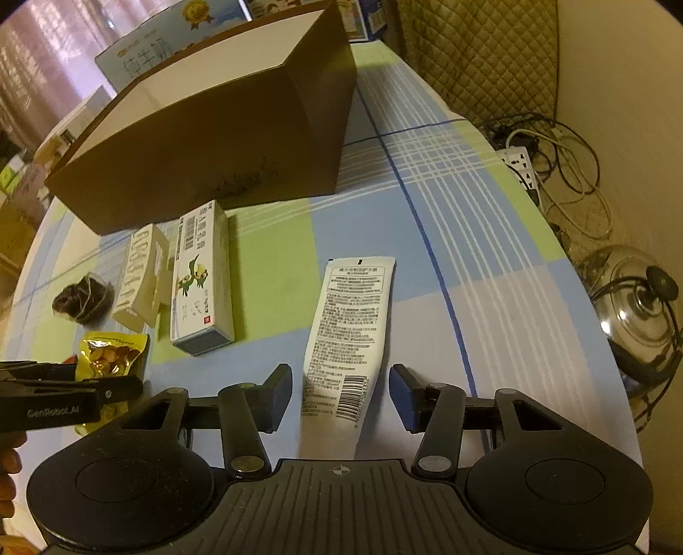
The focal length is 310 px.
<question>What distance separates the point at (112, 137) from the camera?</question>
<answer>roughly 0.194 m</answer>
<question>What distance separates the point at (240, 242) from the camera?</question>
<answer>roughly 0.255 m</answer>
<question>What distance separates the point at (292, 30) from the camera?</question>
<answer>roughly 0.299 m</answer>
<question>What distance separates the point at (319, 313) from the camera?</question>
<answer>roughly 0.194 m</answer>
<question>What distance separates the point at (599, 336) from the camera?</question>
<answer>roughly 0.146 m</answer>
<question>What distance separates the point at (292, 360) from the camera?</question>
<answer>roughly 0.193 m</answer>
